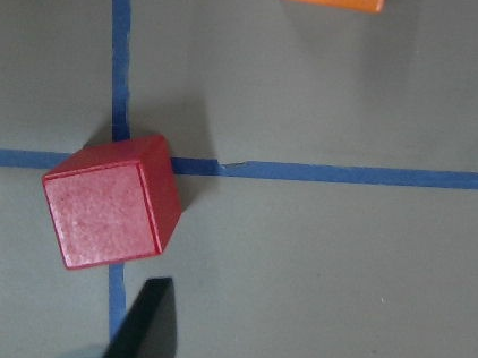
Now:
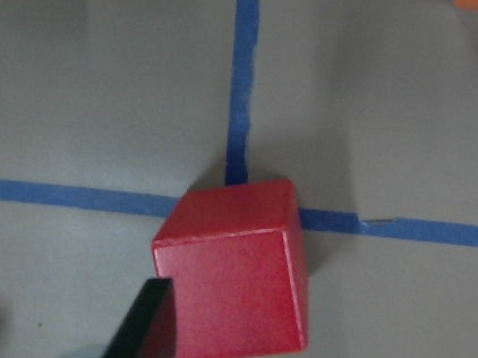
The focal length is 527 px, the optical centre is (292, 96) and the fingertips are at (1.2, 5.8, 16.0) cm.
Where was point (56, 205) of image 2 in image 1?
out of view
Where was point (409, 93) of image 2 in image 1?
[250, 64]
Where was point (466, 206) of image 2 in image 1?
[299, 150]
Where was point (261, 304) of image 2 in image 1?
[126, 219]
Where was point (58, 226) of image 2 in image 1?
out of view
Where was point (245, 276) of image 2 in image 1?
[112, 199]
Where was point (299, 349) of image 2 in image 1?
[158, 253]
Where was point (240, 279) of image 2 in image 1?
[109, 201]
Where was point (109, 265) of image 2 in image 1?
[24, 210]
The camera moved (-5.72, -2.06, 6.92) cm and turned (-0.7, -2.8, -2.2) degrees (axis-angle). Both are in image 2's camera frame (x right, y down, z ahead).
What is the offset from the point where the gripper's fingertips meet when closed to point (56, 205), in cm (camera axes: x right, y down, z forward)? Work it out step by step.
Same point in image 1: out of view, so can't triangulate
Estimated depth ≈ 23.6 cm
Right of the camera = (x - centre x) * depth / focal length = (56 - 292) * 23.6 / 527 = -10.6 cm
Down from the camera = (y - centre y) * depth / focal length = (205 - 96) * 23.6 / 527 = 4.9 cm
Offset = (right, down, depth) - fingertips = (-10.6, 4.9, 23.6) - (1.2, 5.8, 16.0) = (-11.8, -0.9, 7.6) cm
If I closed now, would that point be between the fingertips? no
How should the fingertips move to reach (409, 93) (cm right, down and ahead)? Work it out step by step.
Same point in image 1: (250, 64)
Lens distortion: small
Without the rotation = (250, 64) rotated by (0.7, 2.8, 2.2) degrees = (277, 57)
Shift in x = 277 - 409 = -132 px
Pixels from centre = 277 - 292 = -15 px
Depth = (focal length * move right - pixels from centre * move ahead) / shift = (527 * (-5.72) - (-15) * 6.92) / (-132) = (-3014.44 - (-103.8)) / (-132) = -2910.64 / (-132) = 22.1 cm
Right of the camera = (x - centre x) * depth / focal length = (409 - 292) * 22.1 / 527 = 4.9 cm
Down from the camera = (y - centre y) * depth / focal length = (93 - 96) * 22.1 / 527 = -0.1 cm
Offset = (right, down, depth) - fingertips = (4.9, -0.1, 22.1) - (1.2, 5.8, 16.0) = (3.7, -5.9, 6.1) cm
If I closed now, would that point be between the fingertips? no
